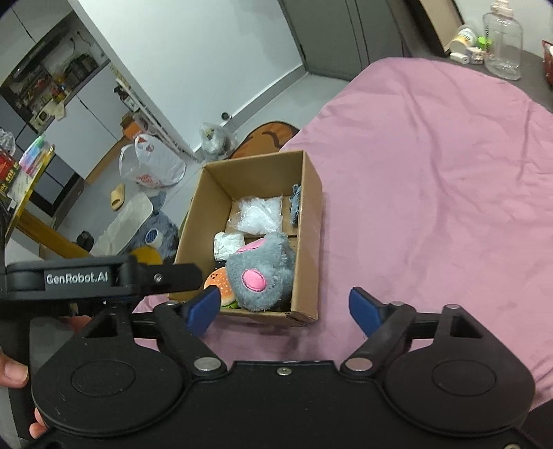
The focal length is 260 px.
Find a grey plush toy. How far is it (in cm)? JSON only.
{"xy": [260, 270], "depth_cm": 23.3}
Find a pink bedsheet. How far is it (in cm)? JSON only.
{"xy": [432, 159], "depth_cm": 33.4}
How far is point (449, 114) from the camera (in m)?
0.360
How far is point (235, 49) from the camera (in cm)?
110.4
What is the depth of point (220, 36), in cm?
100.8
